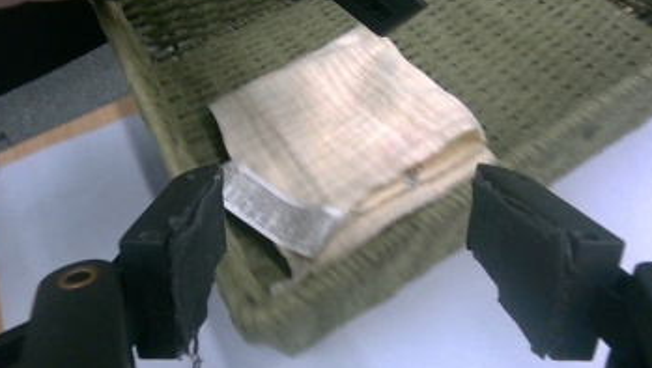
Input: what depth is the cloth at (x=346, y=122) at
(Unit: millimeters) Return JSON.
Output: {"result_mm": 267}
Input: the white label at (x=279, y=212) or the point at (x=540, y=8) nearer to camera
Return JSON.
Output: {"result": "white label at (x=279, y=212)"}
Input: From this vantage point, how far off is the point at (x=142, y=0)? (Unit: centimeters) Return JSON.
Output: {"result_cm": 29.0}
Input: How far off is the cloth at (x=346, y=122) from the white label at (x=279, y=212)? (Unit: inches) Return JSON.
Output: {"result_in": 3.0}
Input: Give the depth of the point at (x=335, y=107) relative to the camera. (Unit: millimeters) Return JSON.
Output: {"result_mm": 274}
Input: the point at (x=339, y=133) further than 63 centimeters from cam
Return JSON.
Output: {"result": false}
